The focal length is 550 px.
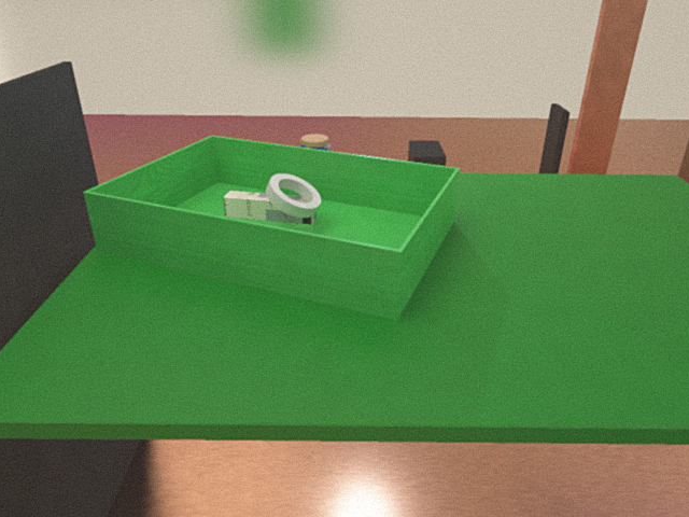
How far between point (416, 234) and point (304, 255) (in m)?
0.180

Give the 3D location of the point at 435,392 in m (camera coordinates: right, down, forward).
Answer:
(0.118, 0.174, 0.712)

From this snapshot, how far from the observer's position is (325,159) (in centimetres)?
122.8

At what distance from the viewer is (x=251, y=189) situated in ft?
4.386

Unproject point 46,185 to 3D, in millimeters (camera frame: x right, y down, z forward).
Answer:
(-668, -163, 1242)

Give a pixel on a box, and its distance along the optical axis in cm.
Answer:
(259, 208), 116.3 cm

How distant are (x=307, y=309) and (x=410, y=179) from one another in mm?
431

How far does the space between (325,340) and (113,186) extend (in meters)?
0.547

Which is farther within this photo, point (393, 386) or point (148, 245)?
point (148, 245)

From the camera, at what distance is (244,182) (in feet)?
4.401

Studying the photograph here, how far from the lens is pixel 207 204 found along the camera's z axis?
49.34 inches

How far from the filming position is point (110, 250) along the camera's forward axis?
104.2 centimetres

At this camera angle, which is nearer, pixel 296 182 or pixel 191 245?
pixel 191 245

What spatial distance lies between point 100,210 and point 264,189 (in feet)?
1.368

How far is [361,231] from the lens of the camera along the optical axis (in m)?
1.131

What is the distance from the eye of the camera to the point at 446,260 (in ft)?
3.375

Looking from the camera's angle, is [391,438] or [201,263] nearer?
[391,438]

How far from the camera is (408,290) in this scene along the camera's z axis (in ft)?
2.921
